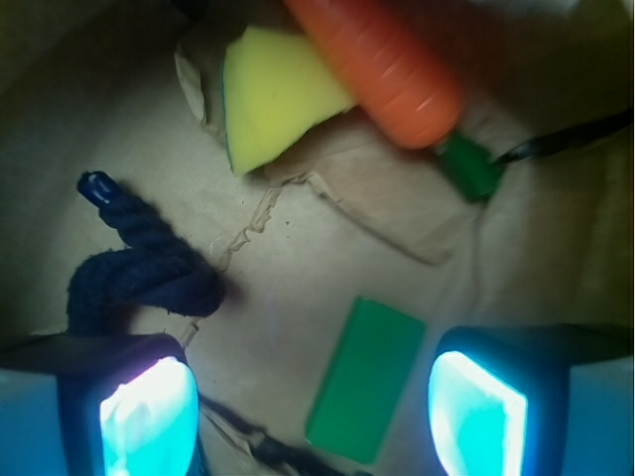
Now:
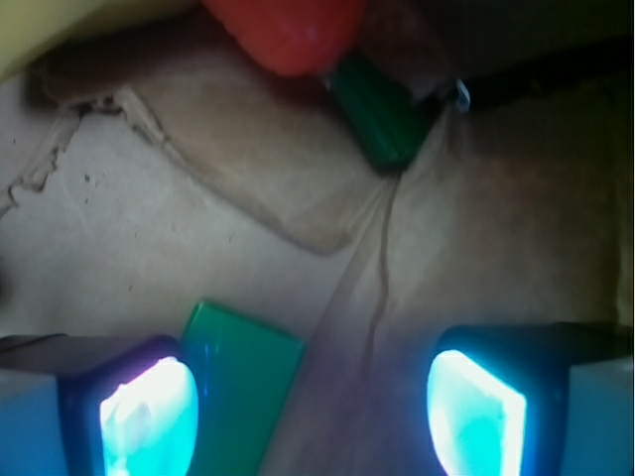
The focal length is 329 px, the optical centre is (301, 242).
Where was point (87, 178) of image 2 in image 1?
[287, 223]
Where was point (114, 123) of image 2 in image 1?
[301, 188]
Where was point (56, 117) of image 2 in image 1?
[269, 187]
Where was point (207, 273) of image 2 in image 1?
[360, 278]
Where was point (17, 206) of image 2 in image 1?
[249, 241]
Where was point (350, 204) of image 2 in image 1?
[452, 232]
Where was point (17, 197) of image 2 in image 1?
[248, 236]
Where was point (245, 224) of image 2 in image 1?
[382, 247]
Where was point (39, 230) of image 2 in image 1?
[262, 255]
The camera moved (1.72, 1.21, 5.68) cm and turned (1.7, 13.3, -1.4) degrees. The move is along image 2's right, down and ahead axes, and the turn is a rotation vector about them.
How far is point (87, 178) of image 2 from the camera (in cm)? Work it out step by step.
Match in image 1: (287, 223)
Lens distortion: too large to triangulate
Depth ≈ 8.4 cm
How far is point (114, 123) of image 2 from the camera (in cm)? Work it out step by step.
Match in image 1: (301, 188)
Lens distortion: too large to triangulate
Depth ≈ 8.6 cm
